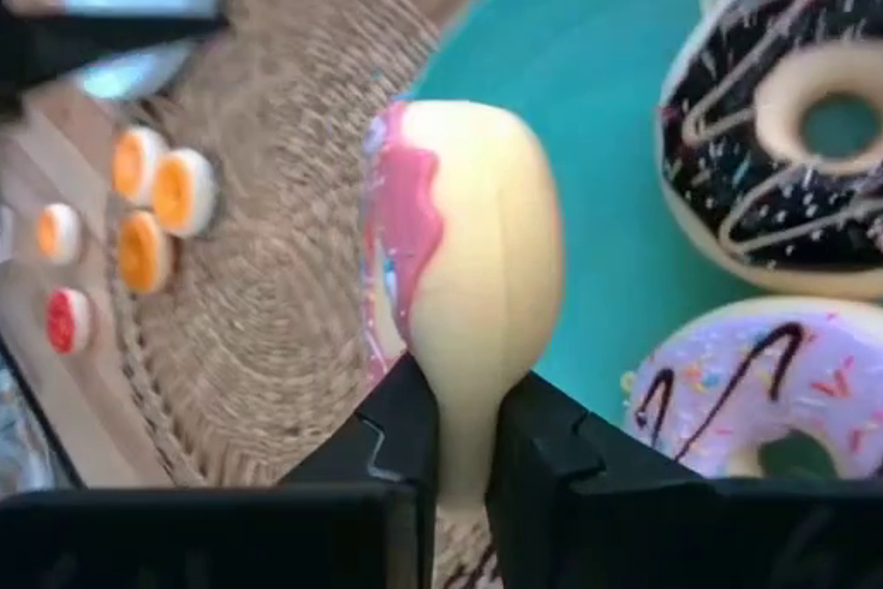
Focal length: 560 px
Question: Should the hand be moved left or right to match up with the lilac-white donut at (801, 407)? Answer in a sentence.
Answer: With the gripper as reference, the lilac-white donut at (801, 407) sits to the right.

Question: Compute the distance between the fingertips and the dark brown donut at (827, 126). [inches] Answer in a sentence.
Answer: The dark brown donut at (827, 126) sits 4.1 inches from the gripper's fingertips.

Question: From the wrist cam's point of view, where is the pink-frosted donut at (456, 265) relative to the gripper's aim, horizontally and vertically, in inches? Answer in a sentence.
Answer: Centering the claw on the pink-frosted donut at (456, 265) means moving it 0.2 inches to the left and 1.2 inches up.

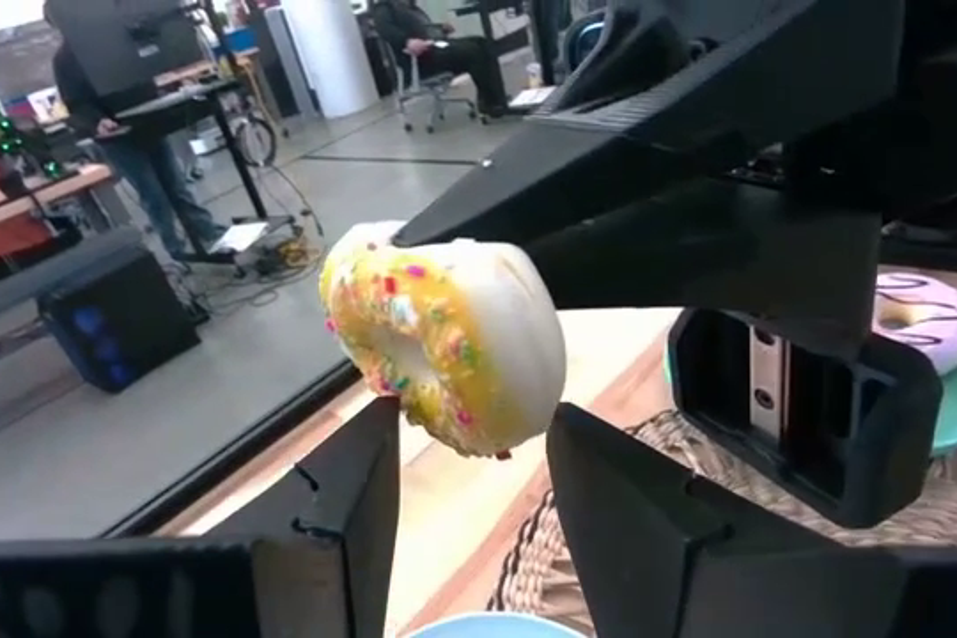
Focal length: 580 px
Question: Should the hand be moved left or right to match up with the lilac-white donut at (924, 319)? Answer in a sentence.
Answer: With the gripper as reference, the lilac-white donut at (924, 319) sits to the right.

